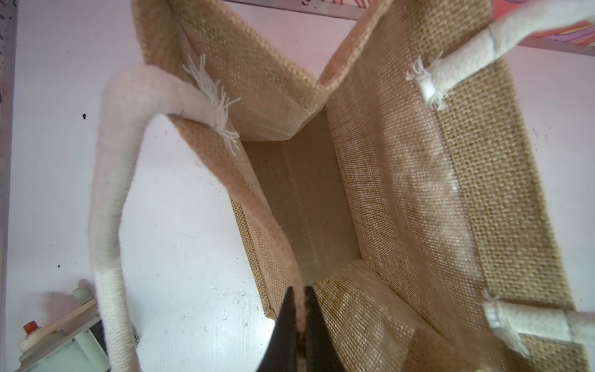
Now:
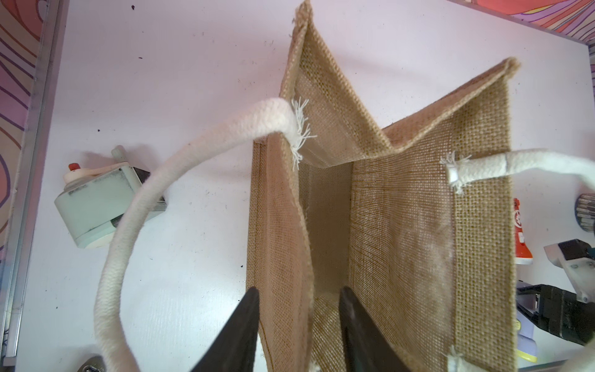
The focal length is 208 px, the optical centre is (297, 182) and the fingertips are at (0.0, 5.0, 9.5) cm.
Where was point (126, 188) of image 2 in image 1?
[84, 362]
